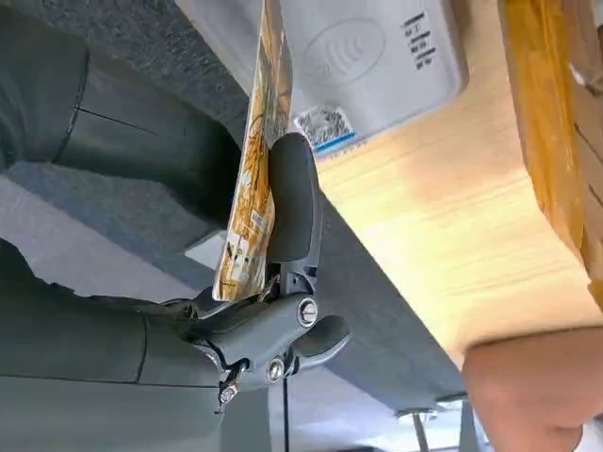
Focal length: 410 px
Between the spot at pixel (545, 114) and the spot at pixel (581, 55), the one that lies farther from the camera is the spot at pixel (545, 114).
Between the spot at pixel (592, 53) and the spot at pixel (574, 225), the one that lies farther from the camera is the spot at pixel (574, 225).
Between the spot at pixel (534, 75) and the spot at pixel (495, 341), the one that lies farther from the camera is the spot at pixel (495, 341).
